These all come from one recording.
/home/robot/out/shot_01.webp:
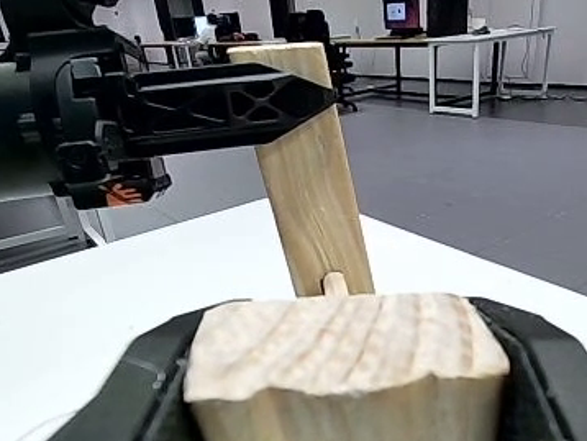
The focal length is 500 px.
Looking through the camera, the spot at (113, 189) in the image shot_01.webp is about 20 cm away.
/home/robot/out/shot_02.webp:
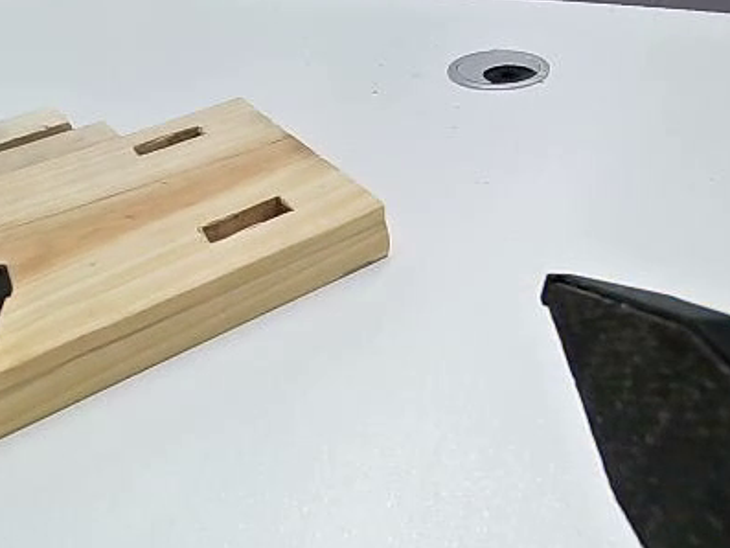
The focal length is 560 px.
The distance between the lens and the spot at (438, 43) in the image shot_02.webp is 39 cm.
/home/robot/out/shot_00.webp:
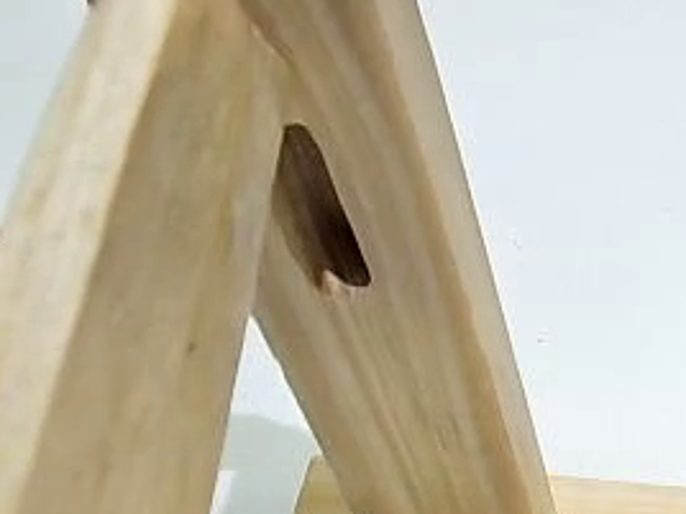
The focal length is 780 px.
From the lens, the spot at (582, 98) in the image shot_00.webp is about 34 cm away.
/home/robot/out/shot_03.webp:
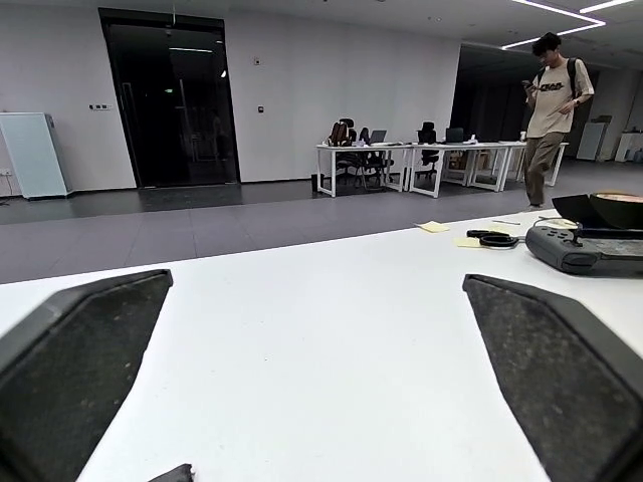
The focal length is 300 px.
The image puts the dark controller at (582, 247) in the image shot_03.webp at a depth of 39 cm.
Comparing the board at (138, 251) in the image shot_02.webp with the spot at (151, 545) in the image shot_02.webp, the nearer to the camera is the spot at (151, 545) in the image shot_02.webp.
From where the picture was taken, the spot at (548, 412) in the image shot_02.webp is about 18 cm away.
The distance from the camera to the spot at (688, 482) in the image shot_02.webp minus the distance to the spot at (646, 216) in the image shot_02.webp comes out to -17 cm.
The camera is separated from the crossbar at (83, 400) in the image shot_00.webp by 6 cm.
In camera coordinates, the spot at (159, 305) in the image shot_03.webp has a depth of 9 cm.
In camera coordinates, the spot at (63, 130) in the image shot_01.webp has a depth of 19 cm.
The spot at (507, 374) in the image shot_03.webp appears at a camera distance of 8 cm.
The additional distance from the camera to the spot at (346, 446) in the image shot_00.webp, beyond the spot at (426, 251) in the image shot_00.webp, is 3 cm.
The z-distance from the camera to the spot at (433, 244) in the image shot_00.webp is 11 cm.
